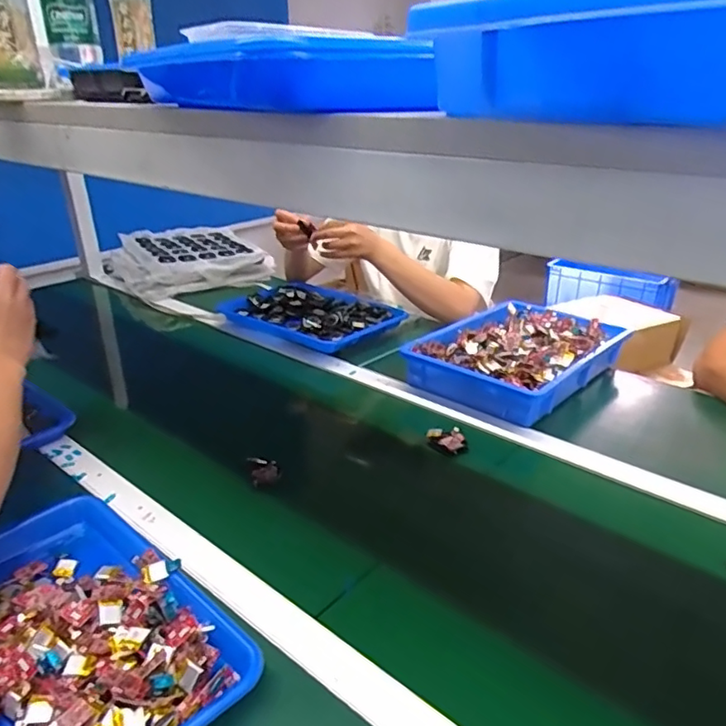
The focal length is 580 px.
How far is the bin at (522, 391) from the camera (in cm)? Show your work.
Edge pixels: (402, 356), (627, 333)
True span ≈ 36.7 cm
Span in pixels = √((627 - 402)² + (356 - 333)²) = 226 px
Depth = focal length · true span / span in pixels = 580 · 36.7 / 226 = 94.2 cm
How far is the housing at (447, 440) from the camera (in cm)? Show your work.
Edge pixels: (426, 441), (467, 442)
True span ≈ 5.5 cm
Span in pixels = √((467 - 426)² + (442 - 441)²) = 41 px
Depth = focal length · true span / span in pixels = 580 · 5.5 / 41 = 77.8 cm
